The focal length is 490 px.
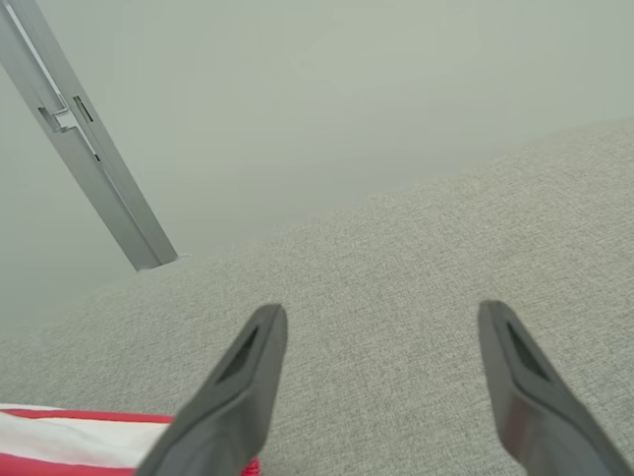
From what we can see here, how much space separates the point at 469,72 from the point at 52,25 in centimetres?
56.1

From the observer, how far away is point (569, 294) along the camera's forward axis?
25.4 centimetres

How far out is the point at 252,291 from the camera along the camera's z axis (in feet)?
1.19

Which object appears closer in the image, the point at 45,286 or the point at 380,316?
the point at 380,316

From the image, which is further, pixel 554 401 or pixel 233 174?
pixel 233 174

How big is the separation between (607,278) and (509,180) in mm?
161

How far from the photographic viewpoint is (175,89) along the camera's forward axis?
700mm

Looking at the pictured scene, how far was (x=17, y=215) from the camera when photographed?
0.76m

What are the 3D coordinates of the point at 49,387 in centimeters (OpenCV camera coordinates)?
(-18.0, 10.1, 33.4)

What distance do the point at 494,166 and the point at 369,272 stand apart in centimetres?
18.7

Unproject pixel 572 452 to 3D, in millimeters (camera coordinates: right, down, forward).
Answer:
(37, 31, 66)

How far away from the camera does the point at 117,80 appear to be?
2.266ft

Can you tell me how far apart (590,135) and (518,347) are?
1.414 ft

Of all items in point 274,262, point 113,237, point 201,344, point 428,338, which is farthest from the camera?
point 113,237

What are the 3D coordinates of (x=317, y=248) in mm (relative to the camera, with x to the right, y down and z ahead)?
(1, 9, 390)

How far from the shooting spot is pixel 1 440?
0.874 ft

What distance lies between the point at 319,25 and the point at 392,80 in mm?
126

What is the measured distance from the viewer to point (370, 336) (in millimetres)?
276

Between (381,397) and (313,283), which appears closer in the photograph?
(381,397)

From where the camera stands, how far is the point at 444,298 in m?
0.28

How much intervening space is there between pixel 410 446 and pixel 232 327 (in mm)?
158

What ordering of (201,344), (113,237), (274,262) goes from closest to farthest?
1. (201,344)
2. (274,262)
3. (113,237)

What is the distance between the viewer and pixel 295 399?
0.25m
